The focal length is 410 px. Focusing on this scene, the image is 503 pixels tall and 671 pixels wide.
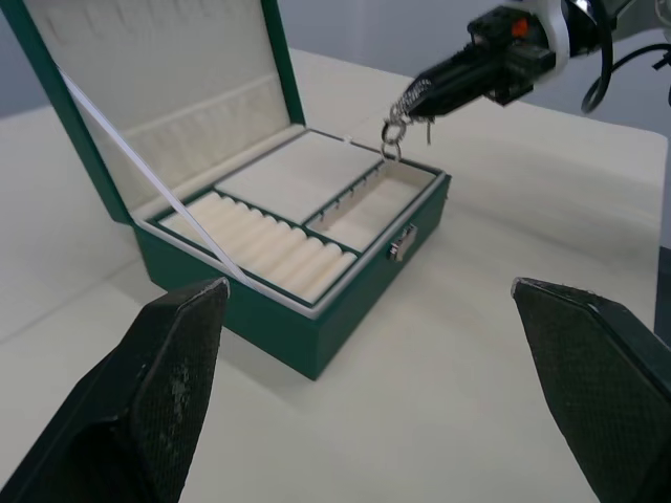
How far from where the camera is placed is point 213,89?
365mm

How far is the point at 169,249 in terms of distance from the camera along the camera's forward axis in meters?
0.291

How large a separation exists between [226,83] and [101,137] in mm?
130

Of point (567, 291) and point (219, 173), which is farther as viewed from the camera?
point (219, 173)

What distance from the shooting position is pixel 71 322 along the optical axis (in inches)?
11.95

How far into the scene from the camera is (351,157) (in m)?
0.396

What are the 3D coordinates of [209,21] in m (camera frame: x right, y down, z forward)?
(-0.108, -0.197, 0.352)

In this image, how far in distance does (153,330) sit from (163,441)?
0.057 feet

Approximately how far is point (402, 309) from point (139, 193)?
22.5 centimetres

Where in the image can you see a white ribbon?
(155, 179)

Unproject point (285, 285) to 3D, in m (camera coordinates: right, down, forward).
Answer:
(-0.031, 0.022, 0.263)

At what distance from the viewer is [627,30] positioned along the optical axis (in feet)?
0.964

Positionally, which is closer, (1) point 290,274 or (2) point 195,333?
(2) point 195,333

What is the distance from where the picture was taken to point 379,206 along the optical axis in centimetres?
35.6

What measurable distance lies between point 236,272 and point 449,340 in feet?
0.530

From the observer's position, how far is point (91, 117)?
28.4 centimetres

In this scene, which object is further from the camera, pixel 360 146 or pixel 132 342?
pixel 360 146

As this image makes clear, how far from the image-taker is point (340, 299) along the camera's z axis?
25.6 centimetres
